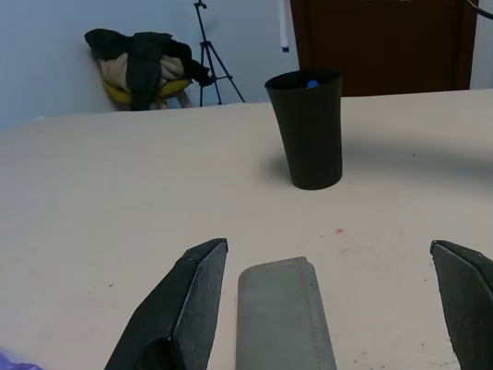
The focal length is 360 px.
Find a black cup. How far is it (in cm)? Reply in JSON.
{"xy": [304, 95], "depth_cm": 34.1}
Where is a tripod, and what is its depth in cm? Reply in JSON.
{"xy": [207, 47], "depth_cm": 212.1}
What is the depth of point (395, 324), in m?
0.24
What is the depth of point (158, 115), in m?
0.79
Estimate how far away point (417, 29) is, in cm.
160.5
